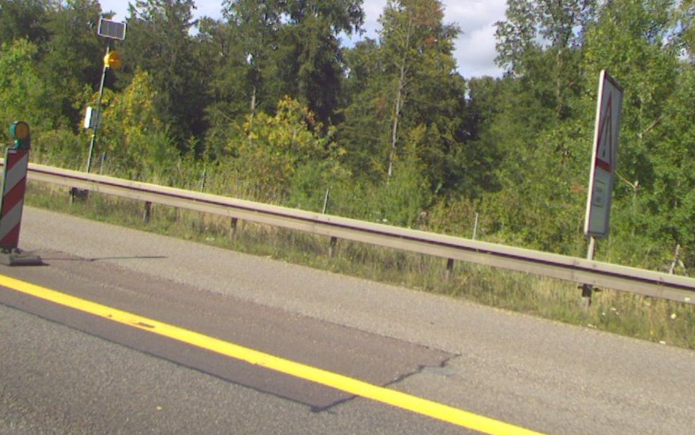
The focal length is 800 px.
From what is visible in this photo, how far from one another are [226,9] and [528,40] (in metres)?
29.0

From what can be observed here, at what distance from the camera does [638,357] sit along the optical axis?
8.17 metres

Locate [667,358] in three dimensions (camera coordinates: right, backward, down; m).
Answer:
(3.28, -8.35, 1.39)

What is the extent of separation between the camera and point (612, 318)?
10026 mm

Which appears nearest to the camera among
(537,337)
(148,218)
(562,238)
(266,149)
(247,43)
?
(537,337)

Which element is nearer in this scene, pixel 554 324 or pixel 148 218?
pixel 554 324

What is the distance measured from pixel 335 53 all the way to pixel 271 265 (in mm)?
65483

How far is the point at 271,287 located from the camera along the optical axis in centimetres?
944

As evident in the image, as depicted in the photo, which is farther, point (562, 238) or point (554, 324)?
point (562, 238)

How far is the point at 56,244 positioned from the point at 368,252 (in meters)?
4.76

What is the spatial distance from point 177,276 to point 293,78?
68.3 meters

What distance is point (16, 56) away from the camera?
54200 mm

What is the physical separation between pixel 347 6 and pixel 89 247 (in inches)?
2664

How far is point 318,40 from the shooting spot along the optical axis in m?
69.5

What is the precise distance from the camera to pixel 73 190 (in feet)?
51.8

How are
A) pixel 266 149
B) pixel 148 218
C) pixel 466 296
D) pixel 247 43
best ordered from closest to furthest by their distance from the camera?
pixel 466 296 < pixel 148 218 < pixel 266 149 < pixel 247 43

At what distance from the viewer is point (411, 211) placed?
23.2 m

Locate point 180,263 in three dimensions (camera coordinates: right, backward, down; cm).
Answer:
(-216, -1031, 56)

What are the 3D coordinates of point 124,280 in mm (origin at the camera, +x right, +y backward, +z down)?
(-2392, -8581, 639)

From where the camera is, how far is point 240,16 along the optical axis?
246 ft

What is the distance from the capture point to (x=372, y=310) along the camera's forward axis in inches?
348

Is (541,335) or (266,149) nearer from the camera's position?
(541,335)

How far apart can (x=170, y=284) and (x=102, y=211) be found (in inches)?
250
